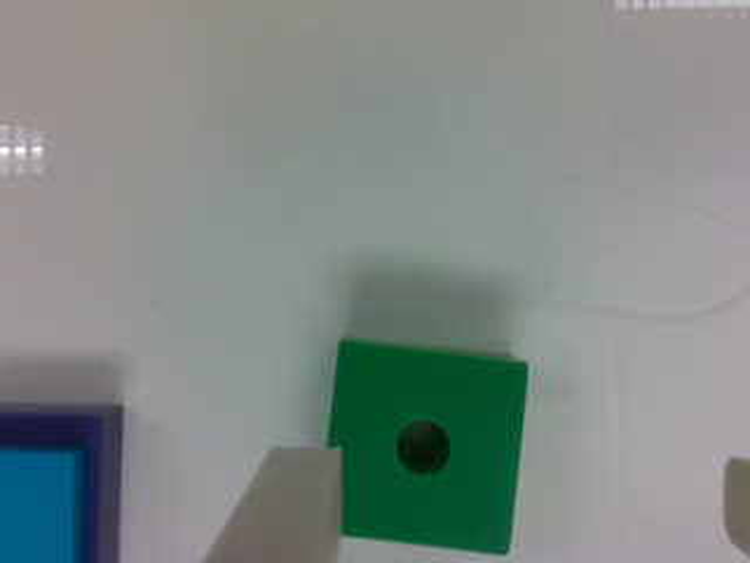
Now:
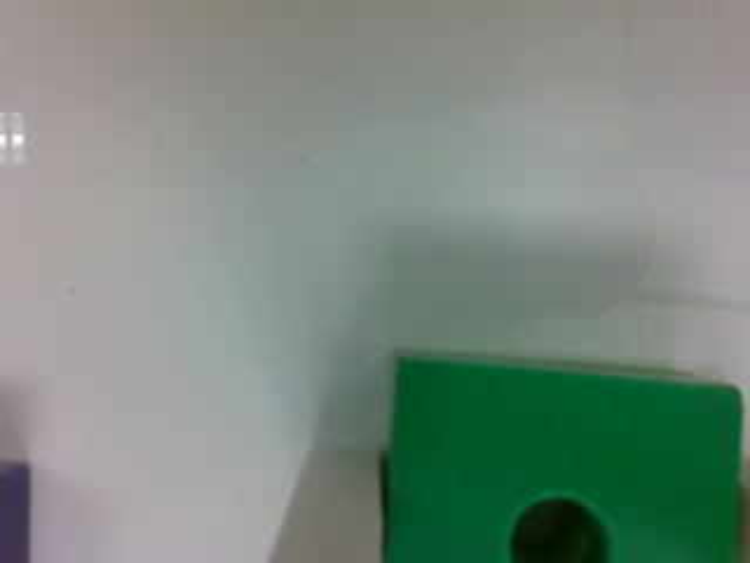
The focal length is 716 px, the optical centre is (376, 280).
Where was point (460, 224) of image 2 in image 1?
[385, 264]
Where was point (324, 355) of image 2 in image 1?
[301, 342]
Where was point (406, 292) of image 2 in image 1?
[352, 305]
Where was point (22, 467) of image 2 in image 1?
[118, 408]
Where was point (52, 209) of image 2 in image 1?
[139, 252]
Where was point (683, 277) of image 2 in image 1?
[518, 298]
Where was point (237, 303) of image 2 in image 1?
[249, 310]
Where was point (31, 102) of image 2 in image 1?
[127, 187]
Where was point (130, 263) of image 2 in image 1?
[185, 285]
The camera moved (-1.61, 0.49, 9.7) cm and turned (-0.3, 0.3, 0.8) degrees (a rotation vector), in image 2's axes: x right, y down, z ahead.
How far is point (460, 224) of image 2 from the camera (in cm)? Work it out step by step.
Same point in image 1: (385, 264)
Lens distortion: small
With the camera's turn undone = (385, 264) rotated by (0.3, -0.3, -0.8) degrees = (381, 260)
Shift in x = 381 - 460 = -79 px
Pixels from centre = 381 - 376 = 5 px
Depth = (focal length × move right - pixels from centre × move ahead) / shift = (716 × (-1.61) - 5 × 9.7) / (-79) = (-1152.76 - 48.5) / (-79) = -1201.26 / (-79) = 15.2 cm
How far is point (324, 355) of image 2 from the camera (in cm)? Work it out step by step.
Same point in image 1: (301, 342)
Lens distortion: small
With the camera's turn undone = (301, 342) rotated by (0.3, -0.3, -0.8) degrees = (298, 339)
Shift in x = 298 - 324 = -26 px
Pixels from centre = 298 - 376 = -78 px
Depth = (focal length × move right - pixels from centre × move ahead) / shift = (716 × (-1.61) - (-78) × 9.7) / (-26) = (-1152.76 - (-756.6)) / (-26) = -396.16 / (-26) = 15.2 cm
